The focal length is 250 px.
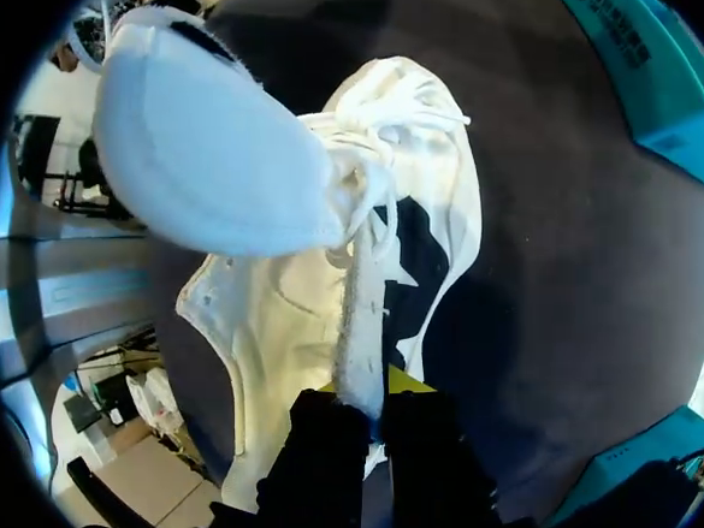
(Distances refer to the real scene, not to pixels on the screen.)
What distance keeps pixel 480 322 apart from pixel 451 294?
36 mm

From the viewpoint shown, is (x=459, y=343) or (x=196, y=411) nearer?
(x=459, y=343)

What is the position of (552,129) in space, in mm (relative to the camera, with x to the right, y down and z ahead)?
(180, -129, 154)

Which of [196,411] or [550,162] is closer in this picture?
[550,162]

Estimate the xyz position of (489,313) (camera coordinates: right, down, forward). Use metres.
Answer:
(0.111, 0.040, 0.182)

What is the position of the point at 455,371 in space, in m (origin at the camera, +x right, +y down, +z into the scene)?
(0.088, 0.093, 0.192)

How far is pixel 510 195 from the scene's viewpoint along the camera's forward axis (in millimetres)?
172

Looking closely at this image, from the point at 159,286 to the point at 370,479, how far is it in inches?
14.73

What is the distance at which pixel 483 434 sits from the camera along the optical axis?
186 millimetres

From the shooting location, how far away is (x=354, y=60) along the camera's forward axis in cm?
19.8

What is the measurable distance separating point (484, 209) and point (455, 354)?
0.122m

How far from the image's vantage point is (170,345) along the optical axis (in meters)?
0.289

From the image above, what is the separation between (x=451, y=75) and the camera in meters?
0.175

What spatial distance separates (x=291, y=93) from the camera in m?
0.217

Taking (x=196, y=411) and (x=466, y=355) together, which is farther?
(x=196, y=411)

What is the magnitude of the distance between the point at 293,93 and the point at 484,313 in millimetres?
280

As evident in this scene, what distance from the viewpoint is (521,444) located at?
173 mm

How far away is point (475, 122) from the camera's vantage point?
175 millimetres

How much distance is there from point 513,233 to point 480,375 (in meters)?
0.126

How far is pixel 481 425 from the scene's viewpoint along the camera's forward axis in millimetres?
186

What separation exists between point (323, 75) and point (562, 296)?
1.026 feet
